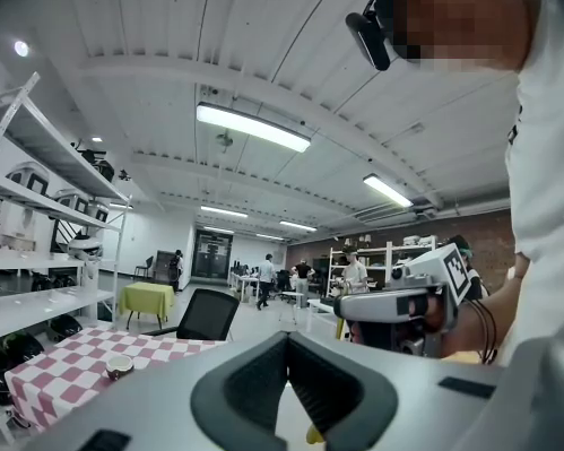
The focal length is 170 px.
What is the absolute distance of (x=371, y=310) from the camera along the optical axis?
149 mm

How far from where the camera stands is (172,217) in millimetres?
4764

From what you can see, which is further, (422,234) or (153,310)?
(422,234)

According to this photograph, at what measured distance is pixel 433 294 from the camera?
151 mm

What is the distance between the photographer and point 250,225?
4.938 meters

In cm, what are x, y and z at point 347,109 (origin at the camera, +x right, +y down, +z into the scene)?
(69.9, -128.6, 165.3)

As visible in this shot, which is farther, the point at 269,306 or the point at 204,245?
the point at 204,245

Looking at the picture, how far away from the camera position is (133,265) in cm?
436.8

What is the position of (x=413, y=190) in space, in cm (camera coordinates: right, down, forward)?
(253.4, -75.4, 286.9)

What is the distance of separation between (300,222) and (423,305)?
4.832 metres

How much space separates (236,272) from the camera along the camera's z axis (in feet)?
15.565

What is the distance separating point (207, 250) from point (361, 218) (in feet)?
14.429

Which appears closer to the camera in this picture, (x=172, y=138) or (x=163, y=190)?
(x=172, y=138)

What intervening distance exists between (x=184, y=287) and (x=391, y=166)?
5873 mm

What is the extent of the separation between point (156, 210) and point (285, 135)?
16.406ft

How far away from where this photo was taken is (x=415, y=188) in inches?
96.70

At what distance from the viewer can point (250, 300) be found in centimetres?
466.8

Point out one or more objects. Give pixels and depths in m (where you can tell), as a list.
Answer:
- black office chair [206,313]: 1.103 m
- yellow-green table [147,298]: 1.951 m
- cup [120,364]
